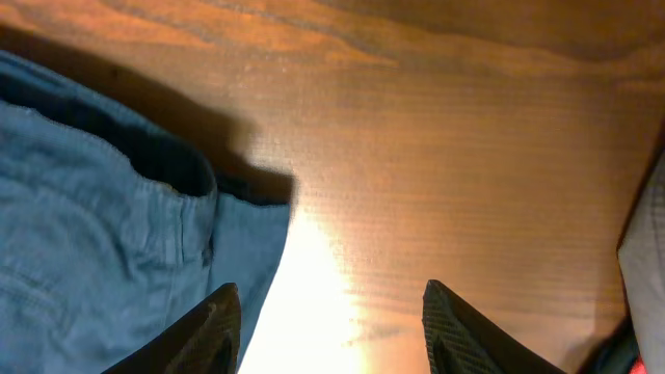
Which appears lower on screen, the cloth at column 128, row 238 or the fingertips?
The fingertips
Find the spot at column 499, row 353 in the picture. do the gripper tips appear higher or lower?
Higher
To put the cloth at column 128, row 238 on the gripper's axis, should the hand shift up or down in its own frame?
Down
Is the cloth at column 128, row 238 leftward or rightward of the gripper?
Left
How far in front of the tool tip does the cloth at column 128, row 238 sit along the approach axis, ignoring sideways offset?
10.3 cm
